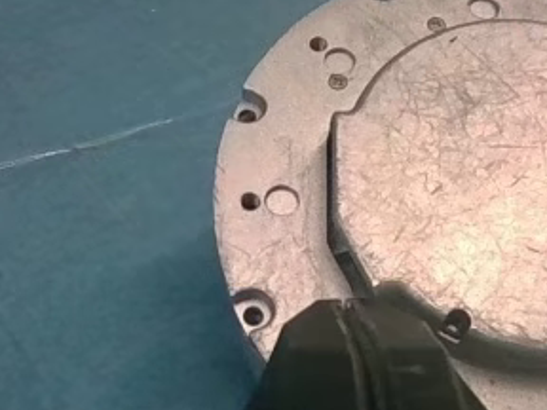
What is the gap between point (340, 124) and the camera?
4.88 inches

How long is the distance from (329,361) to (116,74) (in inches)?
5.68

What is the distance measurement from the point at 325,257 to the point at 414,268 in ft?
0.047

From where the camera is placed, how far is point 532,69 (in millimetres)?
130

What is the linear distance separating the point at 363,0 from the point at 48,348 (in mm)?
88

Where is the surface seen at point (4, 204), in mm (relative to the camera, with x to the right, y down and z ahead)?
(-60, 0, 166)

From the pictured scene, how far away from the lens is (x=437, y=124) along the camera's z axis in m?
0.124

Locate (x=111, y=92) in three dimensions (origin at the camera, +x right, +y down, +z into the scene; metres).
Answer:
(-0.043, -0.029, 0.198)

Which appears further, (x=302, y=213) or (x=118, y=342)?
(x=118, y=342)

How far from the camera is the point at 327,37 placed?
0.455 ft

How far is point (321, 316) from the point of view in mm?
95

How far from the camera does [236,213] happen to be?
0.121 m

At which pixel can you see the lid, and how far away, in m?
(538, 190), 0.116 m

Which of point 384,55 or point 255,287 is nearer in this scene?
point 255,287

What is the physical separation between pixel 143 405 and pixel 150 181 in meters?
0.060

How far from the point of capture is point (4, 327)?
0.465 feet

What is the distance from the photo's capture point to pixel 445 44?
133 millimetres

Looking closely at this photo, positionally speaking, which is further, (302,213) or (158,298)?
(158,298)
